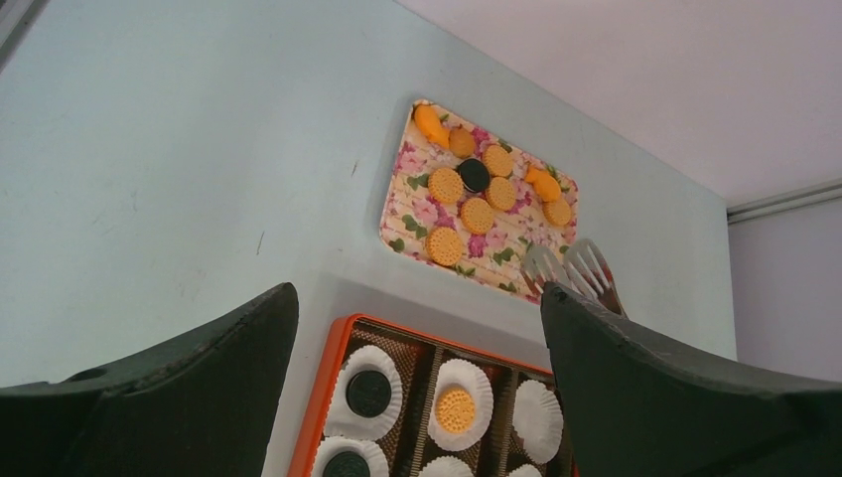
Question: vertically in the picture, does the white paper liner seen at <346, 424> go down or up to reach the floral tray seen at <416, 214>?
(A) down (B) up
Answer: (B)

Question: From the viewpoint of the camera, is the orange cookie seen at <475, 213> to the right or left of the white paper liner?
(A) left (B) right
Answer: (B)

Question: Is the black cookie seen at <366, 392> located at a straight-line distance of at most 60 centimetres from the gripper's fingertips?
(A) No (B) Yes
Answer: (B)

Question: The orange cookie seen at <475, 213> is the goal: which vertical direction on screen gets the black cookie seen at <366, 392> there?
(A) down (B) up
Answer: (B)

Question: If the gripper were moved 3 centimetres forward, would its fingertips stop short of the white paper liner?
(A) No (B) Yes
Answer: (B)

